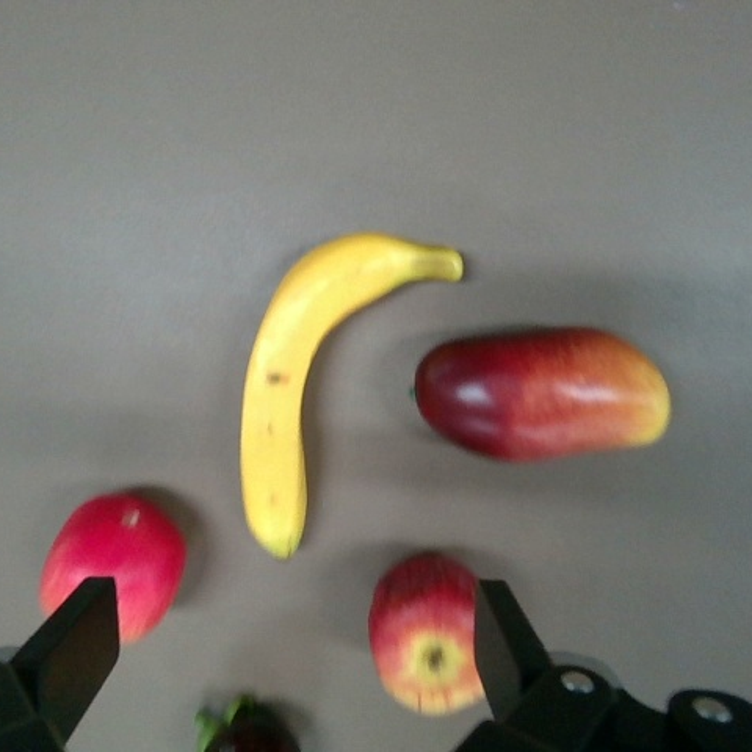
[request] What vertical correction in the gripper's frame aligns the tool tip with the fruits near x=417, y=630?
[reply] 6.9 cm down
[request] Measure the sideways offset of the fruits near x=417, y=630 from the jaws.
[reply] 5.1 cm right
